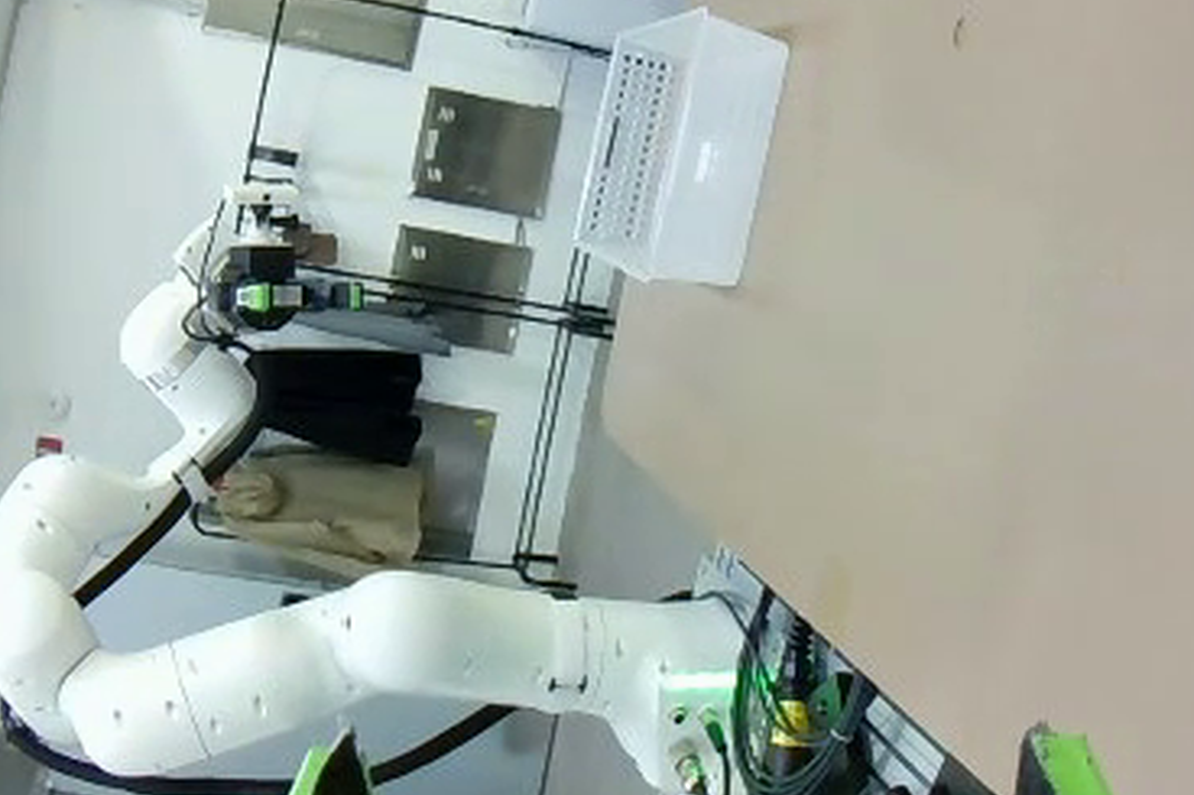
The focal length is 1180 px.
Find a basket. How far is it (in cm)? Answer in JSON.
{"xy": [682, 144], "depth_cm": 84.0}
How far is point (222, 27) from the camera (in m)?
3.707
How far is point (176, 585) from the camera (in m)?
3.804
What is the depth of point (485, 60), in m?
4.030
